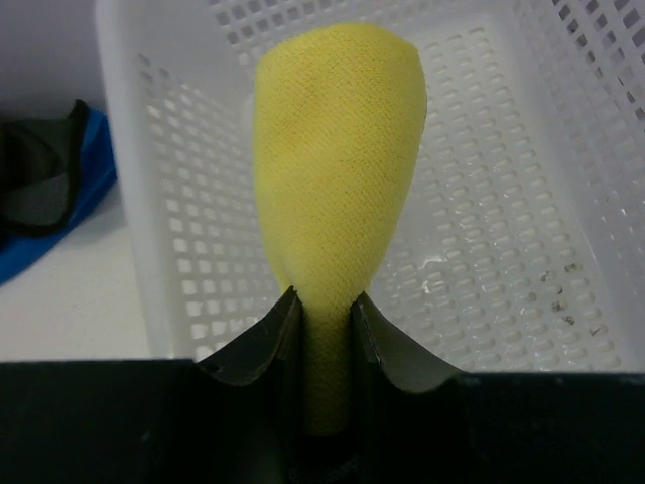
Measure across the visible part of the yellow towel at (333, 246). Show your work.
Actual size ≈ 12.4 cm
Opposite edges: (324, 433), (344, 24)
Size in the image = √((344 - 324)² + (433 - 24)²) = 409 px
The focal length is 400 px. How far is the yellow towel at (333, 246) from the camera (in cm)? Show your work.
Depth = focal length · actual size / size in the image = 400 · 12.4 / 409 = 12.1 cm
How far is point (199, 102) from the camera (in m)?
0.237
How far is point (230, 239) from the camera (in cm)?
23.1
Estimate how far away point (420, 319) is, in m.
0.251
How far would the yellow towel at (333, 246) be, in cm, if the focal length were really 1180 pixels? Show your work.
Depth = focal length · actual size / size in the image = 1180 · 12.4 / 409 = 35.8 cm
